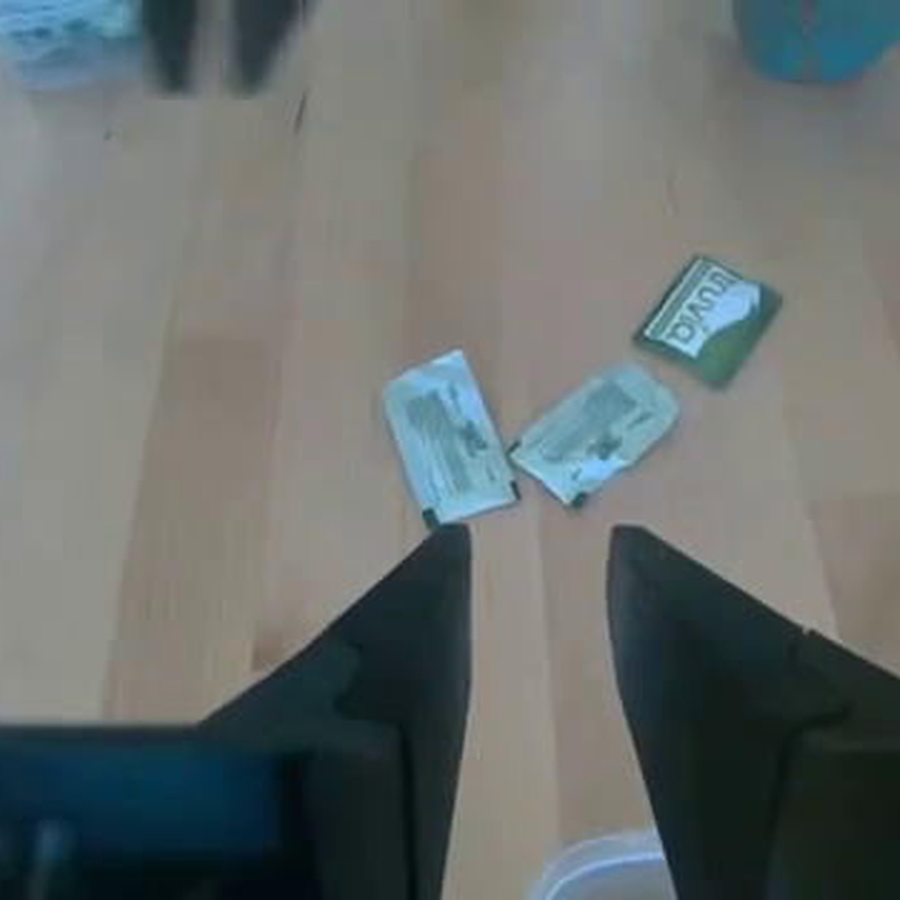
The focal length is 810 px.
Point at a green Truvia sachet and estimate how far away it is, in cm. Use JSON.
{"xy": [708, 321], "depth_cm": 31.2}
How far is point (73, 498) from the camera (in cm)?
28.6
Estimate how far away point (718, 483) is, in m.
0.283
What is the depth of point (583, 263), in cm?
33.0
